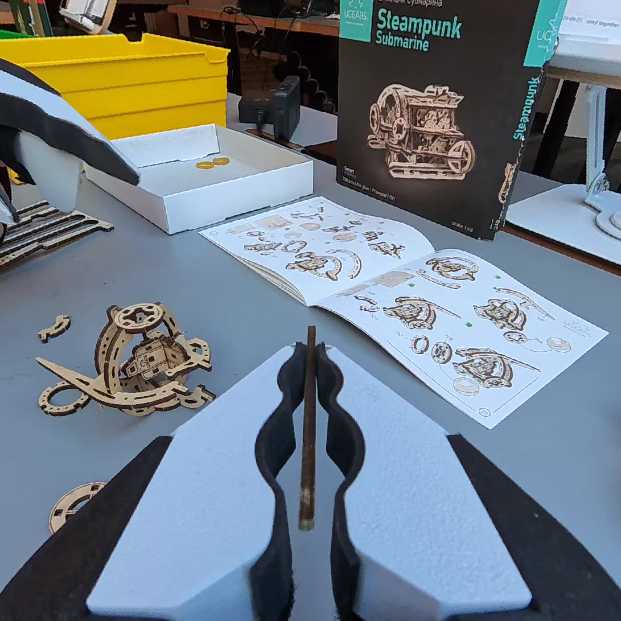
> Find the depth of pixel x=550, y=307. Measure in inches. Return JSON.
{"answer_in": 13.0}
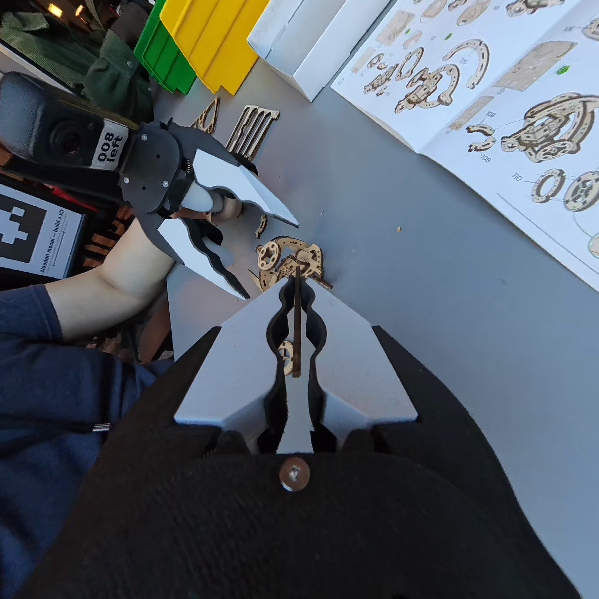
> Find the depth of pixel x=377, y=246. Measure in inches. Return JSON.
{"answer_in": 7.5}
